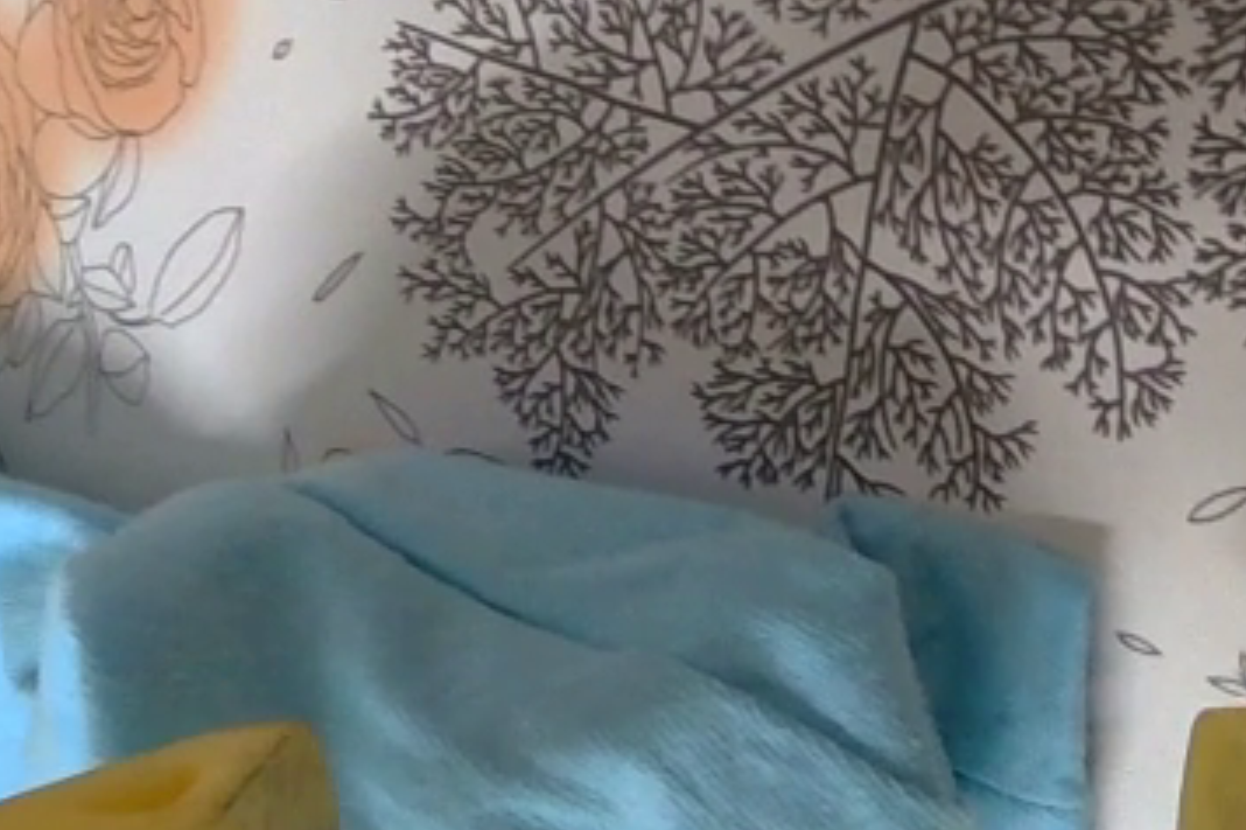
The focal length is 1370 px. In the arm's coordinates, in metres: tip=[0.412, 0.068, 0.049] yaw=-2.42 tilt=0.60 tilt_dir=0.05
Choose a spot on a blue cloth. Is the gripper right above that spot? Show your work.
Blue cloth: at (712, 786)
Where the gripper would land: (854, 695)
Gap right in the image ≈ -0.010 m
Gap up in the image ≈ -0.006 m
Image right, in the arm's axes = (cos(yaw), sin(yaw)) = (cos(-2.42), sin(-2.42)) = (-0.751, -0.661)
Image up, in the arm's axes = (-sin(yaw), cos(yaw)) = (0.661, -0.751)
Move = gap right * image right + gap up * image up = -0.010 * (-0.751, -0.661) + (-0.006) * (0.661, -0.751) = (0.004, 0.011) m
New position = tip + move = (0.412, 0.068) + (0.004, 0.011) = (0.416, 0.079) m
Length of the move = sqrt(0.004^2 + 0.011^2) = 0.012 m
Lined up (within 0.02 m)? 0.012 < 0.02, so yes
